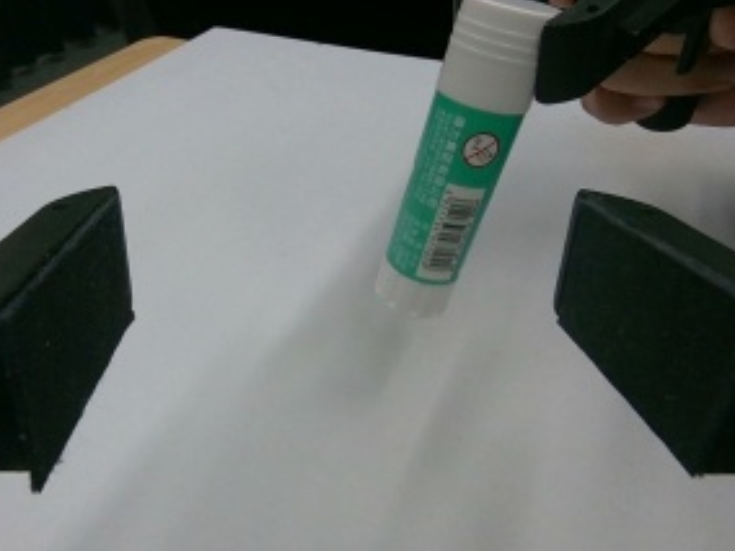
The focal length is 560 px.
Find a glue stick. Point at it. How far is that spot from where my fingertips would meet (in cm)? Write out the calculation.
Where the fingertips would meet: at (352, 256), depth: about 11.2 cm
Glue stick: at (454, 161), depth: about 16.2 cm
Forward = object depth - fingertip depth = 16.2 - 11.2 = 5.0 cm
Right of the fingertips: about 3.4 cm
Down from the fingertips: about -2.6 cm
Distance = sqrt(forward^2 + right^2 + down^2) = sqrt(5.0^2 + 3.4^2 + (-2.6)^2) = 6.6 cm
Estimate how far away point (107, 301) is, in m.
0.09
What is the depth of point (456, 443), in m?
0.21
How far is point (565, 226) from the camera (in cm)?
29.9
